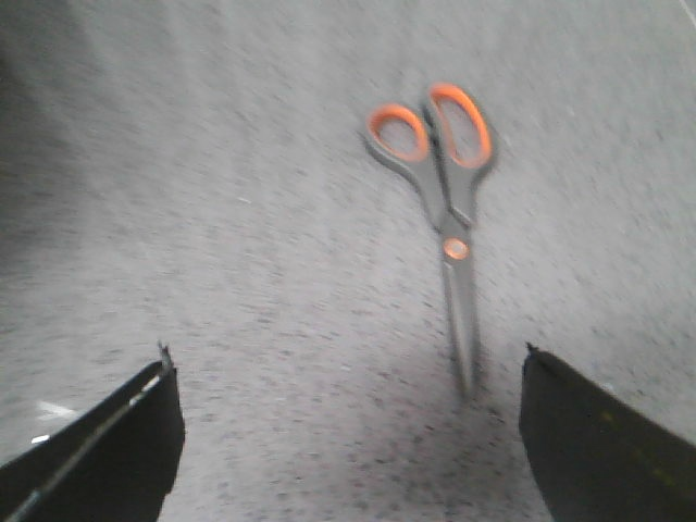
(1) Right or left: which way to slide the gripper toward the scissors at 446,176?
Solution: right
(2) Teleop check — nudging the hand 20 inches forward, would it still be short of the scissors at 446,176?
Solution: no
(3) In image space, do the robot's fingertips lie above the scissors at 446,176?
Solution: no
